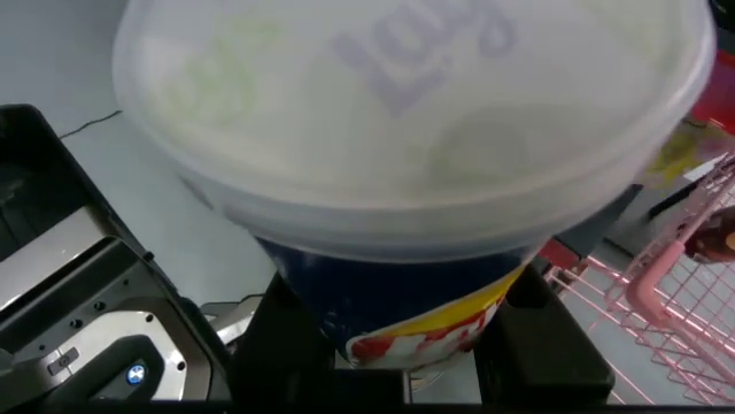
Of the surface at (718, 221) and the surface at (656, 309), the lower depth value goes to the surface at (656, 309).
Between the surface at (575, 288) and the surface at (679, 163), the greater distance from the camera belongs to the surface at (575, 288).
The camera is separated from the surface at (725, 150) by 49.7 cm.
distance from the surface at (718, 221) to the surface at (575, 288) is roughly 60.8 cm
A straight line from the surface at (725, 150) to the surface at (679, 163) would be 5.3 cm long.
